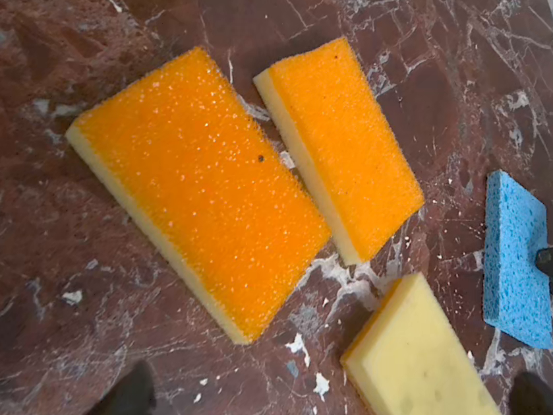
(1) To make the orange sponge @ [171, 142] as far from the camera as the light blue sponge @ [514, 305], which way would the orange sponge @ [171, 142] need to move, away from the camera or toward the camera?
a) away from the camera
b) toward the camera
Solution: a
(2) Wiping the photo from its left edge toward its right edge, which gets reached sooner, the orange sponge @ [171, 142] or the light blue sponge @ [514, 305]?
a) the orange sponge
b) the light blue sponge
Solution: a
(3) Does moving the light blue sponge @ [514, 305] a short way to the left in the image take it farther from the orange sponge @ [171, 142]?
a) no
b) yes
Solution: a
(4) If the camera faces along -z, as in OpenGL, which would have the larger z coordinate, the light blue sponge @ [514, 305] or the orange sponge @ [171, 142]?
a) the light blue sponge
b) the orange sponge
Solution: b
